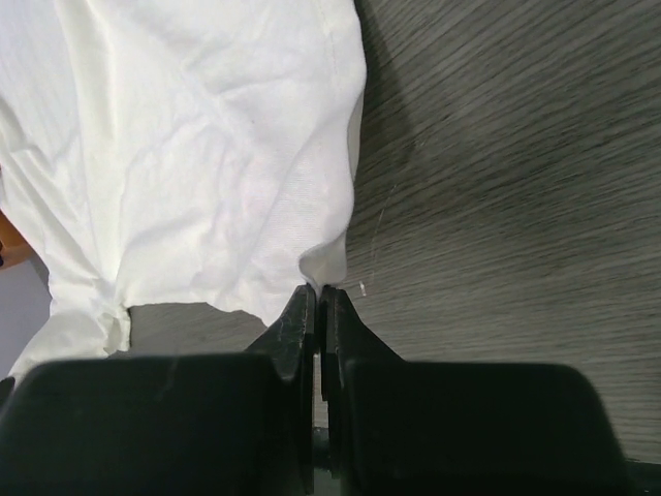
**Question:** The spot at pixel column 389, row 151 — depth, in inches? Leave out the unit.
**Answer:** 7

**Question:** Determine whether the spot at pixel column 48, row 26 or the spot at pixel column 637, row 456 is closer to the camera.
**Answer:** spot at pixel column 637, row 456

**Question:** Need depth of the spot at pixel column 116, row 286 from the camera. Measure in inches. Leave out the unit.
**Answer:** 18

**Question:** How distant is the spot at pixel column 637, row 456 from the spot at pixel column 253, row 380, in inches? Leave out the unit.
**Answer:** 7

